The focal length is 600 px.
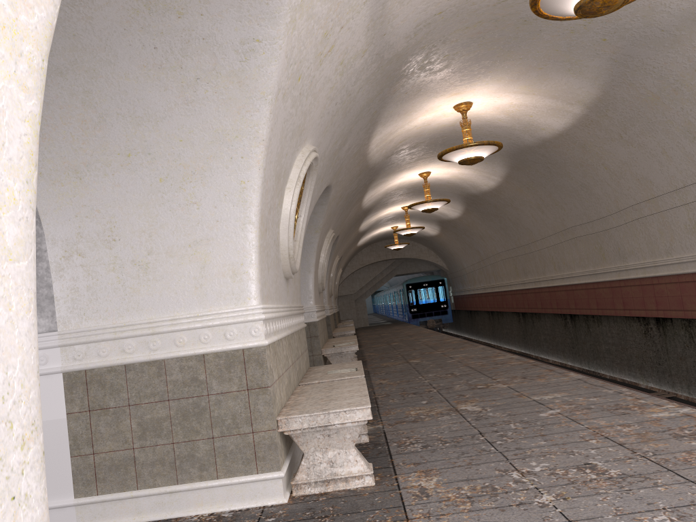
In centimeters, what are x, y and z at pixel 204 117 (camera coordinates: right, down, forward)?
(-85, -85, 358)

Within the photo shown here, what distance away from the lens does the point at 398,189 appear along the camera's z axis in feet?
51.2

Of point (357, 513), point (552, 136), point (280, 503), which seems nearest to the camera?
point (357, 513)

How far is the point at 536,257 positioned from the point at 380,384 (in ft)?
28.2

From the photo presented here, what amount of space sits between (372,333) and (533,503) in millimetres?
19790

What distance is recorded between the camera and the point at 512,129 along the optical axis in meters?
10.5

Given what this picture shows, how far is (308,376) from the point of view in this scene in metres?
6.05

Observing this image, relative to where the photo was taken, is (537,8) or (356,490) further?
(537,8)

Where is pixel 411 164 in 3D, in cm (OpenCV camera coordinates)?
(136, -206, 1290)

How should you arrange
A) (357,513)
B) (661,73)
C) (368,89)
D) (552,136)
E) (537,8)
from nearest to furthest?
(357,513) < (537,8) < (368,89) < (661,73) < (552,136)

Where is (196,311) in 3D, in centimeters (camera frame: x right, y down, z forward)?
(-97, 32, 383)

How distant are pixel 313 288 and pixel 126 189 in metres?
6.22

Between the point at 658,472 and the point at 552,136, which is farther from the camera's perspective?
the point at 552,136

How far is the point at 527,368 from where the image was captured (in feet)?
26.8

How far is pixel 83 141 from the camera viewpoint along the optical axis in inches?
142

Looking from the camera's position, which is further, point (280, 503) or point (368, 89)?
point (368, 89)

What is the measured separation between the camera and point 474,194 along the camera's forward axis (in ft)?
52.1

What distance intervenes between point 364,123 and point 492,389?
358 cm

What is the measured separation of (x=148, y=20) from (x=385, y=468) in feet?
10.4

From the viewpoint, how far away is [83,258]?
3832 millimetres

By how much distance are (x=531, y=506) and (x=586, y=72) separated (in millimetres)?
6345

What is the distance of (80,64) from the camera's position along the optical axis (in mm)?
3286

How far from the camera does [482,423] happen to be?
5168 millimetres
